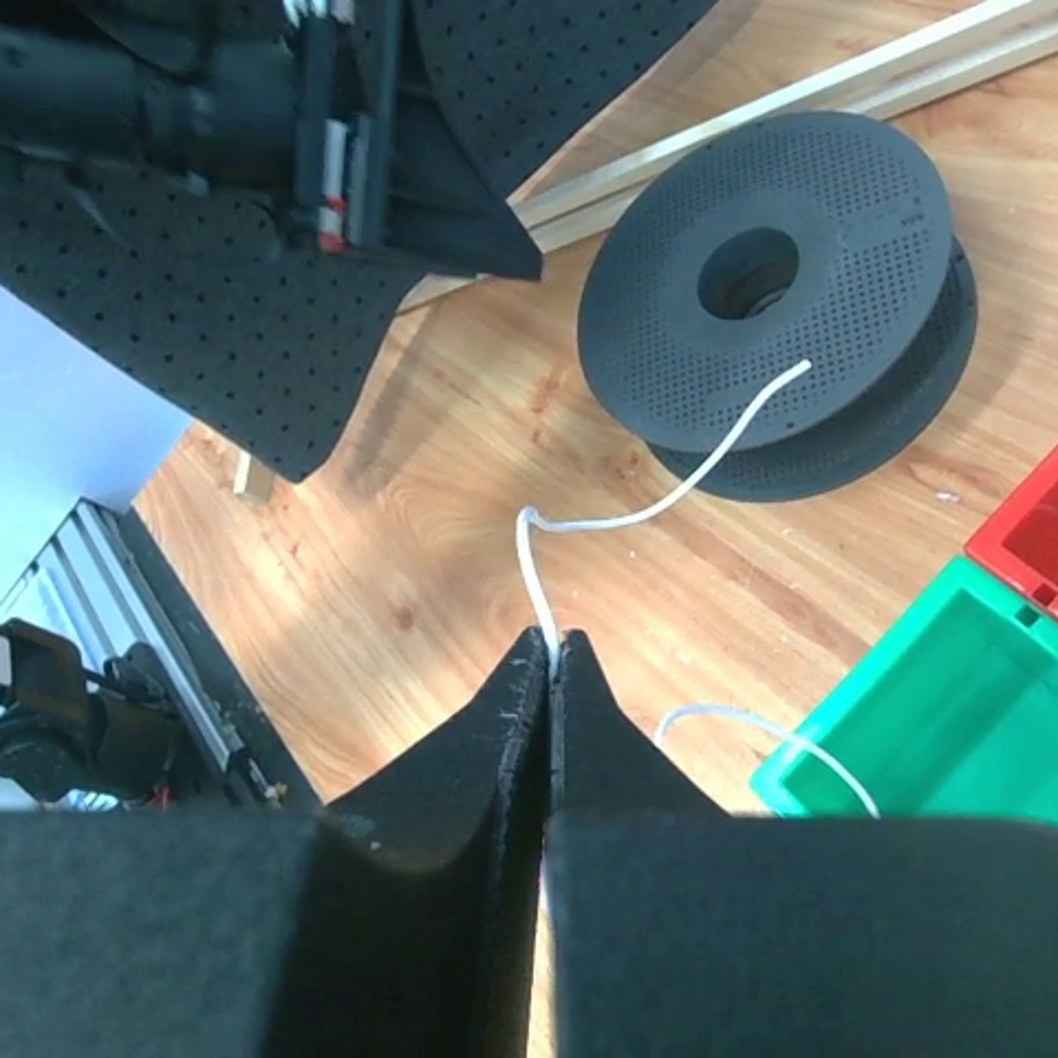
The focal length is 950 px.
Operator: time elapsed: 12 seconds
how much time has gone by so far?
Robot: 12 seconds
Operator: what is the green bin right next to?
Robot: the green bin is next to a red bin.
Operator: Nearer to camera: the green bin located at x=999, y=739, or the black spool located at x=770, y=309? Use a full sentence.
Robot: Depth-wise, of the green bin located at x=999, y=739 and the black spool located at x=770, y=309, the nearer is the green bin.
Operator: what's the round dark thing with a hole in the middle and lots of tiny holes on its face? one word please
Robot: spool
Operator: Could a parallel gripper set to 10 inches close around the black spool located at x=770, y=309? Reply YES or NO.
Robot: YES
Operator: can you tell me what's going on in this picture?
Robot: a black gripper is holding a white cord over a wooden surface, with a dark spool, green and red bins and another robot arm around it.
